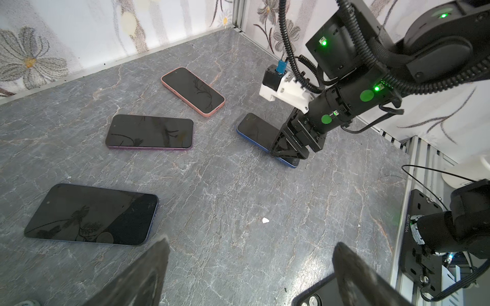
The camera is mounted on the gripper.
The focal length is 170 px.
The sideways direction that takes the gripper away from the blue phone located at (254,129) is left.
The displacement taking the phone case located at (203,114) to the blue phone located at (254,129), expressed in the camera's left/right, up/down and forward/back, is 11 centimeters right, 3 centimeters down and 2 centimeters back.
